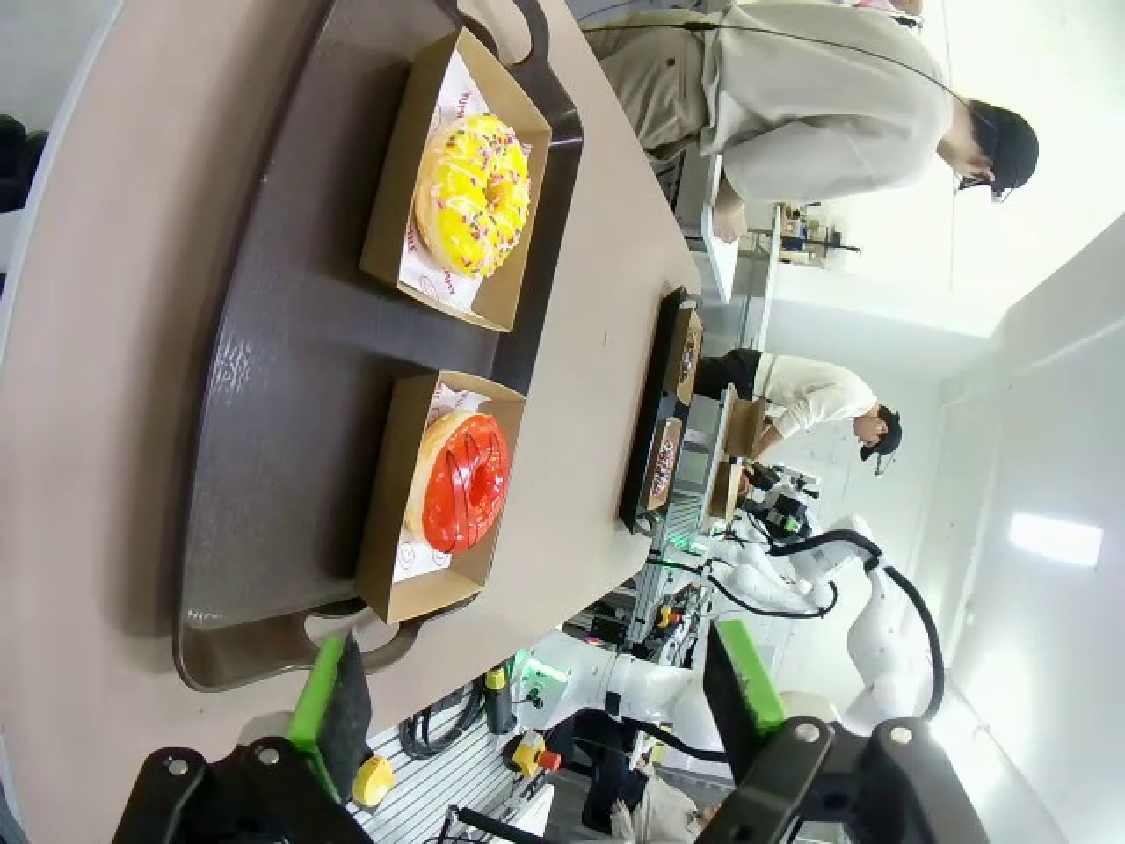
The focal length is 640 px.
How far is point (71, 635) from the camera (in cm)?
18.9
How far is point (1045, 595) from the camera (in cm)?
229.4
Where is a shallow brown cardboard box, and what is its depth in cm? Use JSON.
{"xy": [494, 306], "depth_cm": 40.7}
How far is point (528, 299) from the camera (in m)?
0.47
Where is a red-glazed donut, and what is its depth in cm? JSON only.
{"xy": [459, 484], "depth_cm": 39.4}
